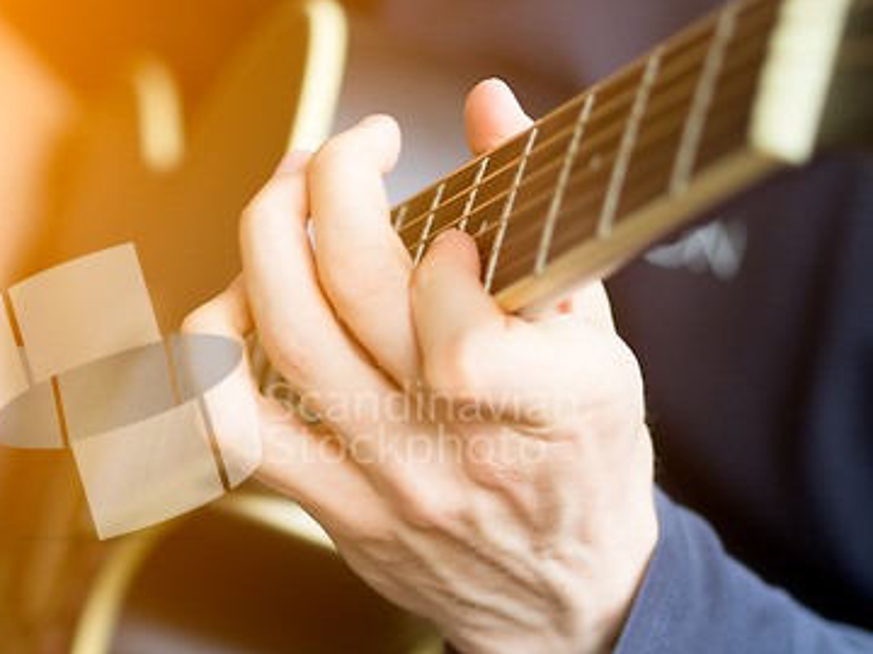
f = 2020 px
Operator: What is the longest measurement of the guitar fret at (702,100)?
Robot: 4.2 cm
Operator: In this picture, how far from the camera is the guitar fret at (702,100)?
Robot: 41.9 cm
